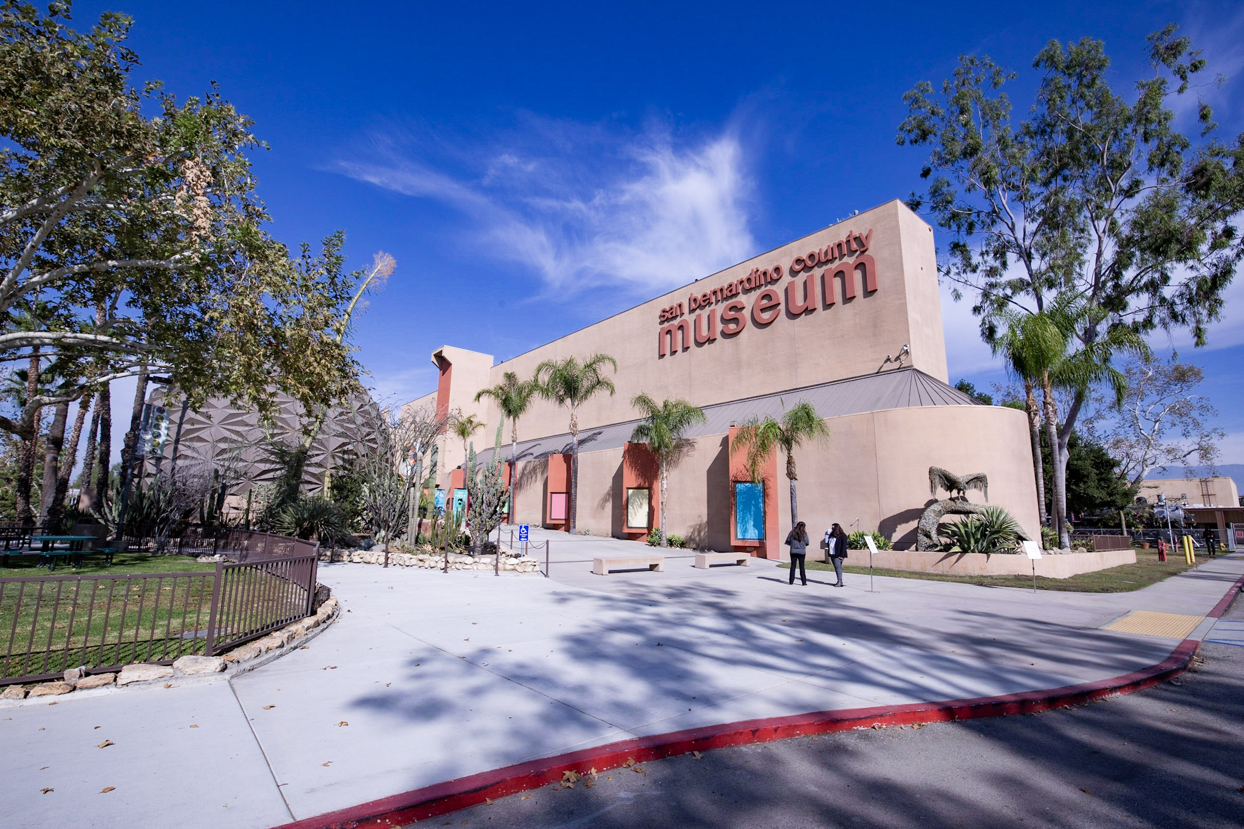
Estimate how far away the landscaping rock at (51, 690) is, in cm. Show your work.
Edge pixels: (29, 692), (73, 687)
Real size ≈ 40.0 cm
Size in pixels = sqrt((73 - 29)^2 + (692 - 687)^2) = 44 px
Focal length ≈ 590 px
Distance = focal length * real size / size in pixels = 590 * 40.0 / 44 = 536.4 cm
